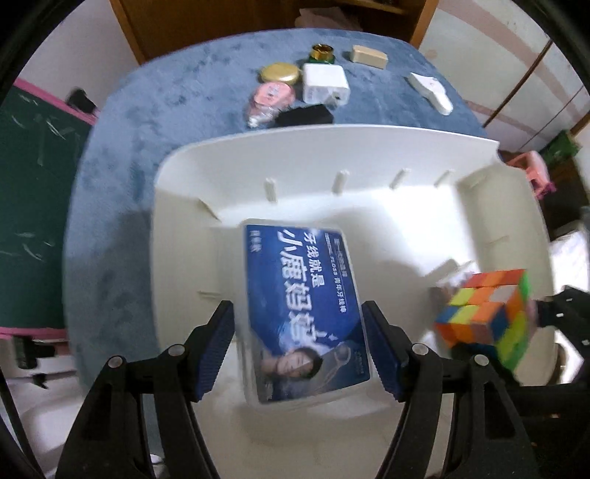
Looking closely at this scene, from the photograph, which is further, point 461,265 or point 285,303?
point 461,265

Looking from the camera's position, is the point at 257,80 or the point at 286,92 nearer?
the point at 286,92

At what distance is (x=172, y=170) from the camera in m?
0.116

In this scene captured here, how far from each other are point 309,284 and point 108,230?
0.764 ft

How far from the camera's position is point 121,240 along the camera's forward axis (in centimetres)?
18.5

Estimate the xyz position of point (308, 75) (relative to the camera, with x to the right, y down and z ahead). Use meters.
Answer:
(0.014, -0.200, 0.210)

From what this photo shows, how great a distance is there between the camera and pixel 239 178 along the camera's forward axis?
0.506 feet

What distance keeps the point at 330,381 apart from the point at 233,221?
0.151 m

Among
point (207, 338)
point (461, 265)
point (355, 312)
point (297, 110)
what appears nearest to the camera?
point (207, 338)

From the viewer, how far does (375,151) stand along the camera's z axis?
146mm

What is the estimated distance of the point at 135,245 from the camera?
0.184m

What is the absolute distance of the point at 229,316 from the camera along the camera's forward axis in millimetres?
102

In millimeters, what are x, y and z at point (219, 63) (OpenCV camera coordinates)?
(-120, -289, 255)

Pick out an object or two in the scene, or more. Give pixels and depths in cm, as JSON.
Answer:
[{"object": "bin", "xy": [331, 137], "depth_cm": 12.7}]

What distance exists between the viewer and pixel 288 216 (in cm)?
19.4

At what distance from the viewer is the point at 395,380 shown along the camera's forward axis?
0.067 metres

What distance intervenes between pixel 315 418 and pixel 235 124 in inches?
11.91

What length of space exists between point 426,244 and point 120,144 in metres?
0.389
